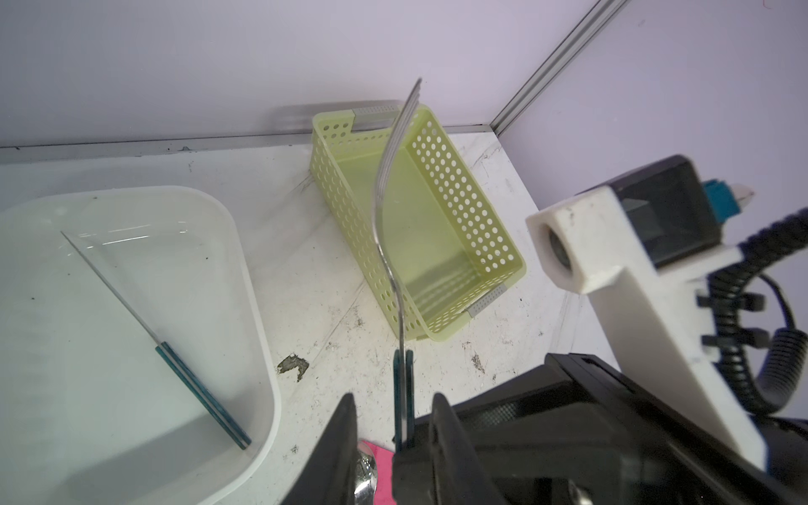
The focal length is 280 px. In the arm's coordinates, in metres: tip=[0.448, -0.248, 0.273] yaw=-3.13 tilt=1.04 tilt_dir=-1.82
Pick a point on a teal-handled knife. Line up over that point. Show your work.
Teal-handled knife: pixel (192, 381)
Spot straight below the gripper: (293, 421)
Offset right in the picture ≈ -0.094 m
Offset up in the picture ≈ 0.029 m
Picture right, in the arm's axes = (cos(yaw), sin(yaw)) = (cos(-3.13), sin(-3.13)) = (-1.000, -0.012)
Picture up, in the arm's axes = (-sin(yaw), cos(yaw)) = (0.012, -1.000)
Move = offset right * picture right + offset up * picture up = -0.094 * (-1.000, -0.012) + 0.029 * (0.012, -1.000) = (0.094, -0.028) m
Goal = tip + move = (0.448, -0.248) + (0.094, -0.028) = (0.542, -0.276) m
Length of the move = sqrt(0.094^2 + (-0.028)^2) = 0.098 m
Lined up to begin with (within 0.02 m)? 0.098 >= 0.02, so no
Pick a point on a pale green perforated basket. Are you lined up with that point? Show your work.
Pale green perforated basket: pixel (341, 196)
Spot straight below the gripper: (293, 421)
Offset right in the picture ≈ 0.011 m
Offset up in the picture ≈ 0.228 m
Picture right, in the arm's axes = (cos(yaw), sin(yaw)) = (cos(-3.13), sin(-3.13)) = (-1.000, -0.012)
Picture up, in the arm's axes = (-sin(yaw), cos(yaw)) = (0.012, -1.000)
Move = offset right * picture right + offset up * picture up = 0.011 * (-1.000, -0.012) + 0.228 * (0.012, -1.000) = (-0.008, -0.228) m
Goal = tip + move = (0.448, -0.248) + (-0.008, -0.228) = (0.440, -0.476) m
Length of the move = sqrt((-0.008)^2 + (-0.228)^2) = 0.228 m
Lined up (within 0.02 m)? 0.228 >= 0.02, so no
